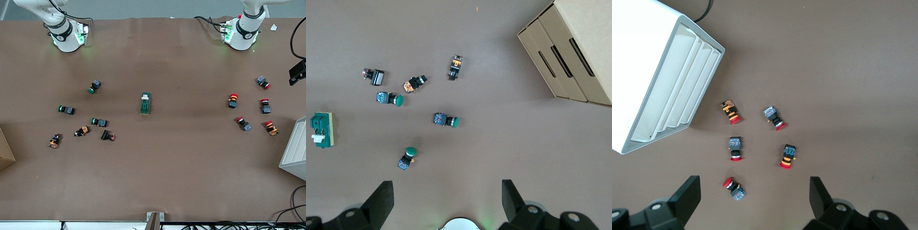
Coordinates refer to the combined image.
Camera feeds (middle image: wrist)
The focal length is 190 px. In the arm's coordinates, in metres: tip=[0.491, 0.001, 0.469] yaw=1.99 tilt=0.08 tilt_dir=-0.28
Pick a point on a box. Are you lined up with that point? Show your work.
Box: at (573, 47)
Where the gripper would land: (462, 108)
Gap right in the image ≈ 0.230 m
Gap up in the image ≈ 0.154 m
Image right, in the arm's axes = (cos(yaw), sin(yaw)) = (cos(1.99), sin(1.99)) = (-0.407, 0.913)
Image up, in the arm's axes = (-sin(yaw), cos(yaw)) = (-0.913, -0.407)
Move = gap right × image right + gap up × image up = 0.230 × (-0.407, 0.913) + 0.154 × (-0.913, -0.407) = (-0.234, 0.147) m
Target = tip + move = (0.491, 0.001) + (-0.234, 0.147) = (0.257, 0.148) m
Distance to move = √((-0.234)² + 0.147²) = 0.276 m
Lined up (within 0.02 m)? 0.276 ≥ 0.02, so no
